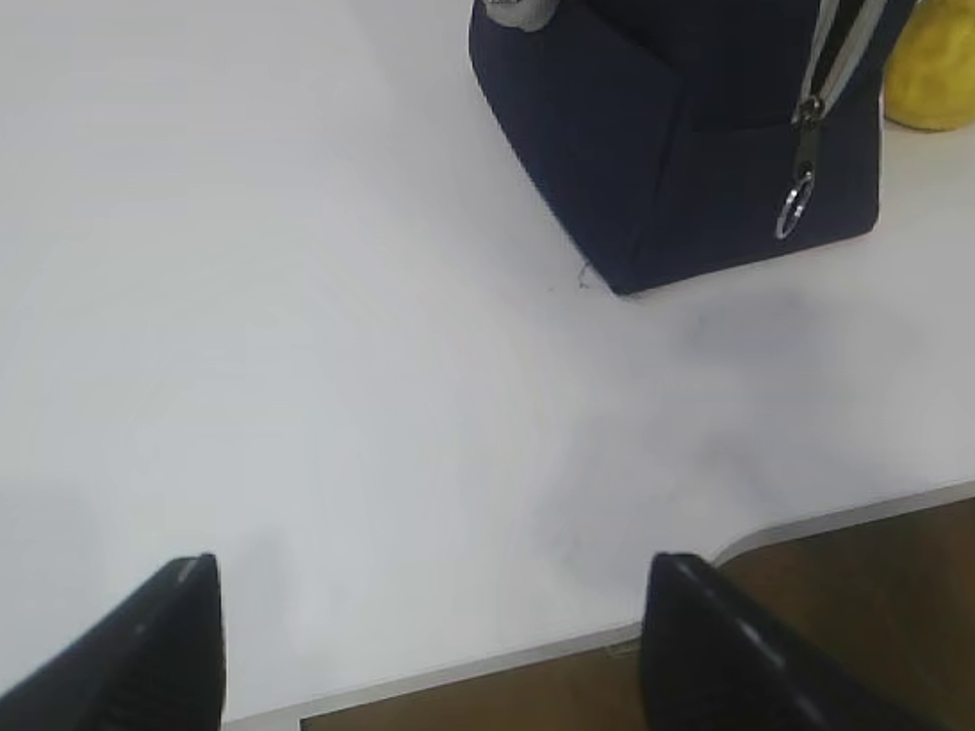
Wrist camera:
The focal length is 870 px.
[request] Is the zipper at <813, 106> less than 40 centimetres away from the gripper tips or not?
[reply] Yep
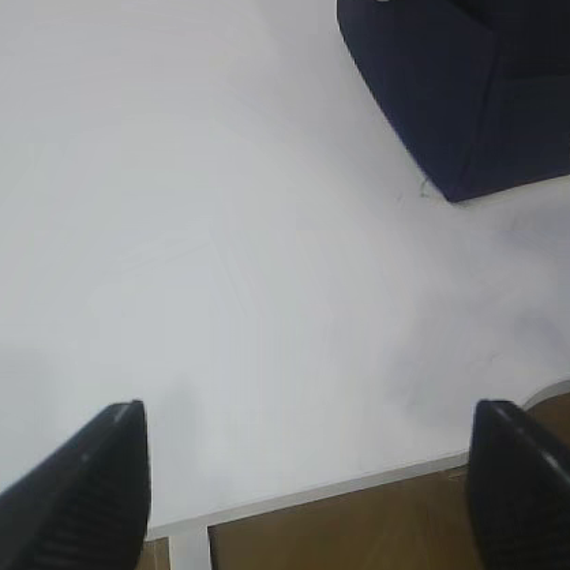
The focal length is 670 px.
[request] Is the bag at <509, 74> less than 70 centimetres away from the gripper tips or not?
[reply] Yep
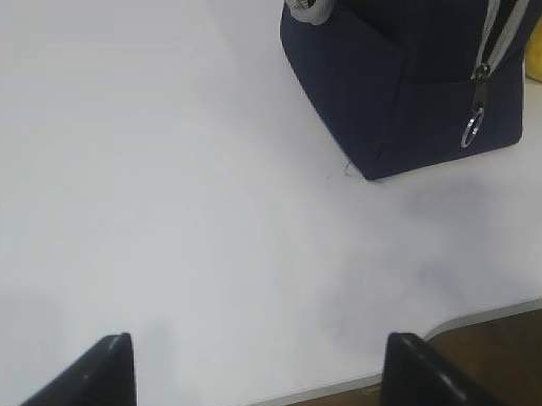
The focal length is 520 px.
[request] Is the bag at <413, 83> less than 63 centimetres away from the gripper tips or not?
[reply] Yep
